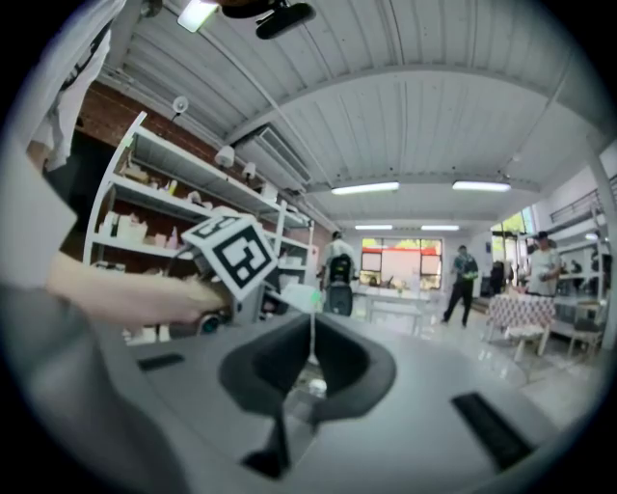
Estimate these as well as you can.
Q: is the spot at pixel (x=399, y=123) nearer to camera compared to the spot at pixel (x=385, y=214)
A: yes
Q: Say the depth of the spot at pixel (x=390, y=240).
A: 5.61 m
Q: From the spot at pixel (x=385, y=214), how far is the spot at pixel (x=368, y=150)?
A: 2.65 m
Q: So how far away from us is the spot at pixel (x=371, y=204) in this picture?
A: 3.73 m
Q: The spot at pixel (x=368, y=150): less than 4 m from camera?
A: yes
Q: Let me check the distance from the spot at pixel (x=324, y=237) to the spot at pixel (x=399, y=123).
A: 4.27 m
Q: What's the depth to the spot at pixel (x=324, y=237)?
A: 5.37 m
Q: How far is the spot at pixel (x=307, y=136) from where the picture was taken?
A: 1.87 m
